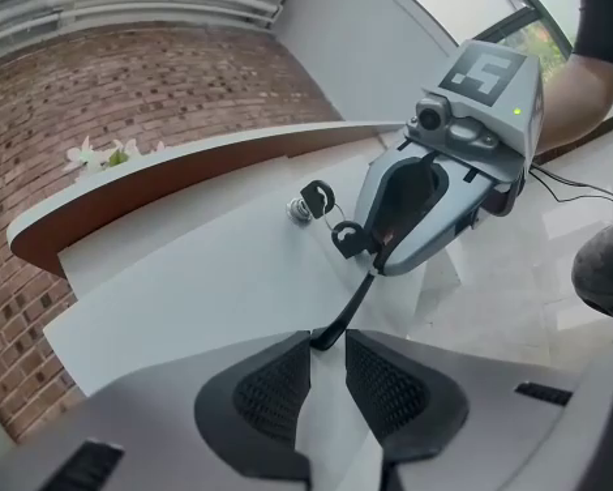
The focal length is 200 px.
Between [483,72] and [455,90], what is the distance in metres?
0.025

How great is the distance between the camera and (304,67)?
161.7cm

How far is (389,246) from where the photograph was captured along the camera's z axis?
126 millimetres

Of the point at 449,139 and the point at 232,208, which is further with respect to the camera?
the point at 232,208

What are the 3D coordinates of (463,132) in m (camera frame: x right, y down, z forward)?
(0.110, -0.079, 0.101)

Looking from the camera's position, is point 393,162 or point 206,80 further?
point 206,80

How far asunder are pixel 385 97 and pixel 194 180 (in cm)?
186.3

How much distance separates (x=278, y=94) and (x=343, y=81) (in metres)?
0.732

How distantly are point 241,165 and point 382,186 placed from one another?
0.204m

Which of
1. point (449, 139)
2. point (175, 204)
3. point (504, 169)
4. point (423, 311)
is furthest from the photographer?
point (423, 311)

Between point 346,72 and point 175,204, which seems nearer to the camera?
point 175,204

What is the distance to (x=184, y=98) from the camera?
2.770 ft

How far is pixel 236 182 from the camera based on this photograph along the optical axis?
260 mm

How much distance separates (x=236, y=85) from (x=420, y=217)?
1524mm

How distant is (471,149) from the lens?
10.1cm

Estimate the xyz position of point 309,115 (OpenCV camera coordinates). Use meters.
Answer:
(0.006, -1.048, 1.407)

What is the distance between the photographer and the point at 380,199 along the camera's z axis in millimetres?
148

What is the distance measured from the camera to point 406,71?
1.145 meters

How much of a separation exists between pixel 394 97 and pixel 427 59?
1.396ft

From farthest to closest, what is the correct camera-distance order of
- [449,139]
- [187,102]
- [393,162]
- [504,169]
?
[187,102] > [393,162] > [449,139] > [504,169]

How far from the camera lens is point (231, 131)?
0.971 meters

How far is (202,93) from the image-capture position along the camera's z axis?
91.5cm

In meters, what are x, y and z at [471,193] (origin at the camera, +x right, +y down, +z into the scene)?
(0.107, -0.033, 0.100)
